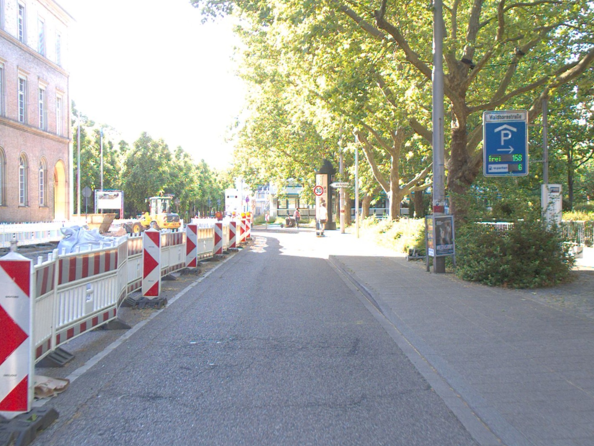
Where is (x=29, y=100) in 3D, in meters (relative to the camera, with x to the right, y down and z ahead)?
(-14.74, -6.43, 37.60)

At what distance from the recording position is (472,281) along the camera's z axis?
44.9 ft

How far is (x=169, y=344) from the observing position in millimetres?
8232

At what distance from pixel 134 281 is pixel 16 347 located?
267 inches

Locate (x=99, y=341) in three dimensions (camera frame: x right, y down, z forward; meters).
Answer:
(-2.41, 1.37, 8.36)

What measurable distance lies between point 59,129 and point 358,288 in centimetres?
3418

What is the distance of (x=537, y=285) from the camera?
12794 mm

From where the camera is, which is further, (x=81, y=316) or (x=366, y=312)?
(x=366, y=312)

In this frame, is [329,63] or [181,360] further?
[329,63]

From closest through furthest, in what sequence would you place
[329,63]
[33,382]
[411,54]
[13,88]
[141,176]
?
[33,382] < [411,54] < [329,63] < [13,88] < [141,176]

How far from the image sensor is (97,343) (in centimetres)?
823

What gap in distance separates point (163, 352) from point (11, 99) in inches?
1231

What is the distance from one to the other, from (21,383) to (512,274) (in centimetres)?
1001

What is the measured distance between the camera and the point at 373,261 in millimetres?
20083

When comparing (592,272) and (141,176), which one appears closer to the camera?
(592,272)

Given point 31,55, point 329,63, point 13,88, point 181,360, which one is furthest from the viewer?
point 31,55

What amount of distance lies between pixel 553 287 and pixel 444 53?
18.9ft

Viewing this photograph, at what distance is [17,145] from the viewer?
118 ft

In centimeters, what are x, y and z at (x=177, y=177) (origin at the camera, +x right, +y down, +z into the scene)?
(-1335, -487, 7639)

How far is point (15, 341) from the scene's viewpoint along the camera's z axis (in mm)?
4764

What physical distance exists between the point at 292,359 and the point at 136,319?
139 inches

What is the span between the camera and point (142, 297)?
41.6 ft

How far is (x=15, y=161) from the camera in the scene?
35662mm
